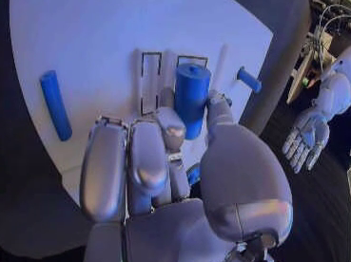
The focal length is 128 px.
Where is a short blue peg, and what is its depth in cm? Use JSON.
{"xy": [248, 79], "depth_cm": 17.8}
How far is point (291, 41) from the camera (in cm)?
27.7
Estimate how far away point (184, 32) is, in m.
0.109
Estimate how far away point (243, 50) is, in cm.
17.2
